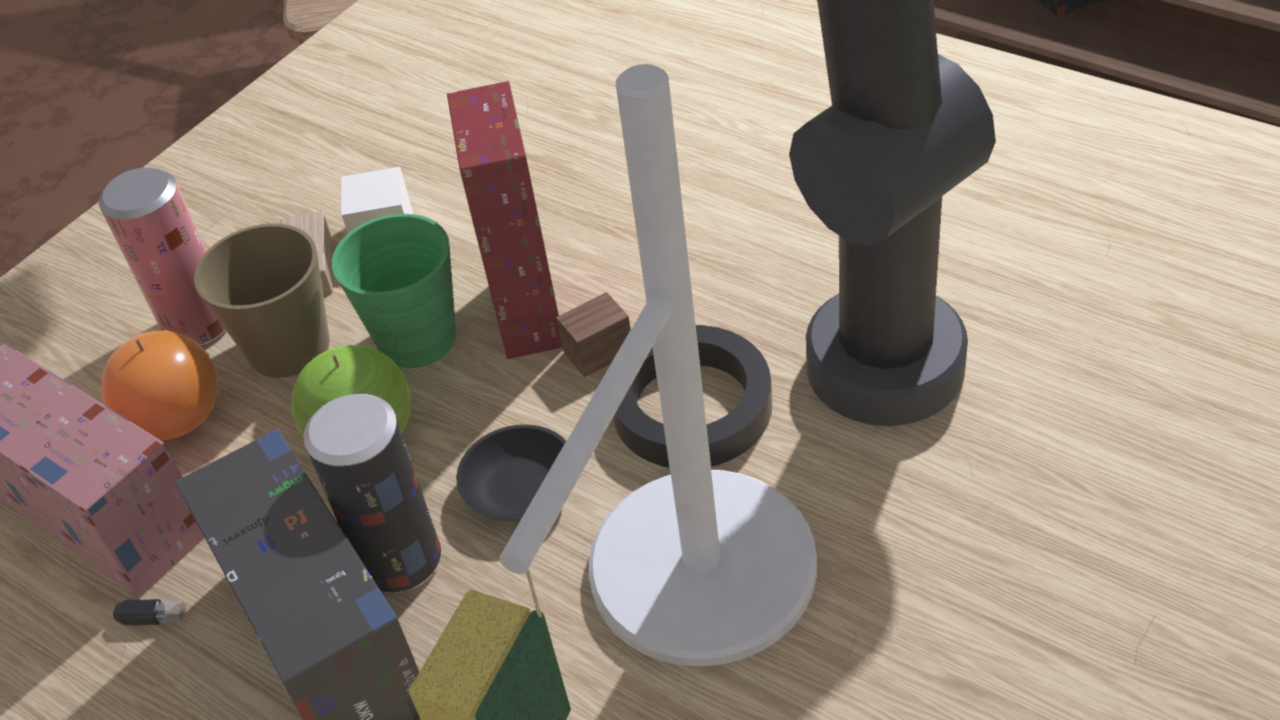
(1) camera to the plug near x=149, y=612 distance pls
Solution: 886 millimeters.
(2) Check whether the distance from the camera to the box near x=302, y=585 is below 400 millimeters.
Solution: No.
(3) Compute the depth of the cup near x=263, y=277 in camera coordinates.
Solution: 1042 millimeters.
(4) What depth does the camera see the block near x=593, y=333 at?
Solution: 978 millimeters.
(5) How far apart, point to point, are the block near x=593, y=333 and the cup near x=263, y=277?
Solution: 253 millimeters.
